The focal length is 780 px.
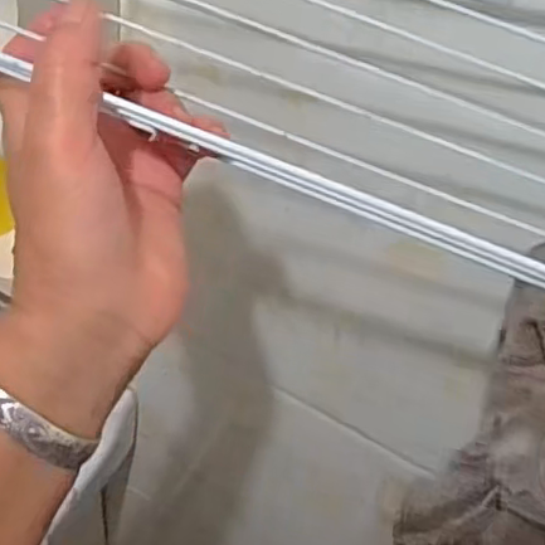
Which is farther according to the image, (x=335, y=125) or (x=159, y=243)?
(x=335, y=125)

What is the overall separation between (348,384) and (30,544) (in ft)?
1.05

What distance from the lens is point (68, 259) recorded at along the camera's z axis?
0.25 m

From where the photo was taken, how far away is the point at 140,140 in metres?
0.30

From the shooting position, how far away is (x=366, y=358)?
1.818ft

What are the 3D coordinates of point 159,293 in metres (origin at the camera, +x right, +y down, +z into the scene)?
(-0.040, 0.007, 0.273)

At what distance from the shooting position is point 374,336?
0.54 meters

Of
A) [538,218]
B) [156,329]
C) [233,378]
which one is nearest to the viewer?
[156,329]

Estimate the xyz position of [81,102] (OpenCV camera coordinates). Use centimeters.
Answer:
(-6.1, -5.4, 24.3)

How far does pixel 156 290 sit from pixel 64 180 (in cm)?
5.2

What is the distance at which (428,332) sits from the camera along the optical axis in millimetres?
519

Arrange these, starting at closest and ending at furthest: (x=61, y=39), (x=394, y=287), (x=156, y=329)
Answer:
(x=61, y=39)
(x=156, y=329)
(x=394, y=287)

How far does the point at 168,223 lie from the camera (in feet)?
0.98

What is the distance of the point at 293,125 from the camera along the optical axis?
1.434 ft

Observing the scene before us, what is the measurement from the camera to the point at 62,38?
0.24 m

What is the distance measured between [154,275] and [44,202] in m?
0.05

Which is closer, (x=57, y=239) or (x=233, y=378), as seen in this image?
(x=57, y=239)

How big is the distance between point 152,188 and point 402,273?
234mm

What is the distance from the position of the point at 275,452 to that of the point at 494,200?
0.36 metres

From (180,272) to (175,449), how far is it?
521mm

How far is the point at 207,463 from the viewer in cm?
76.6

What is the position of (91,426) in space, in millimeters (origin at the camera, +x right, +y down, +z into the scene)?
(-64, 53, 277)
